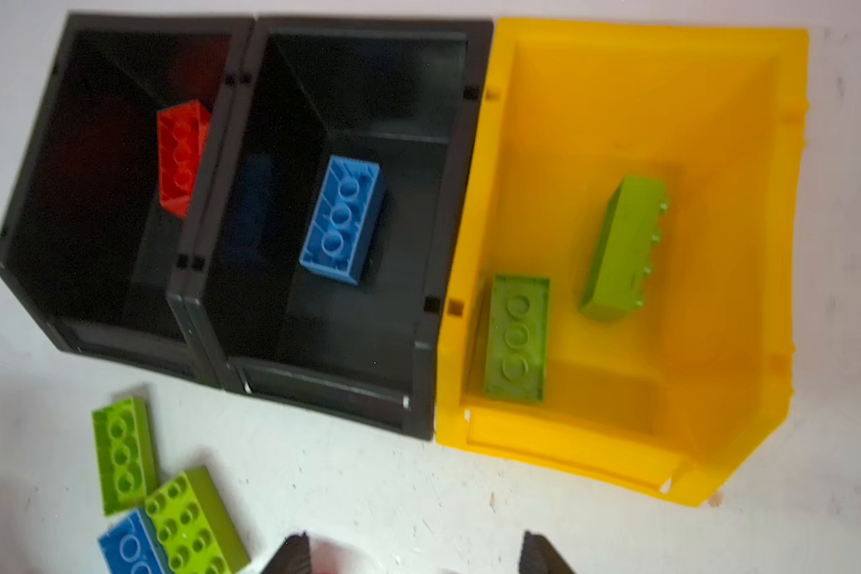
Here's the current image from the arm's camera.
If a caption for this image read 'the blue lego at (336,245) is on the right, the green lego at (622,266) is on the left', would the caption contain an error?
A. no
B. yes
B. yes
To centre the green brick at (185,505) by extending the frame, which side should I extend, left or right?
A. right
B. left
B. left
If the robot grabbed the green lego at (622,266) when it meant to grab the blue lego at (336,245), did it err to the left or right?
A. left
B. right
B. right
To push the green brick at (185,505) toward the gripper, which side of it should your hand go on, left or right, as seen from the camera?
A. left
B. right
A. left
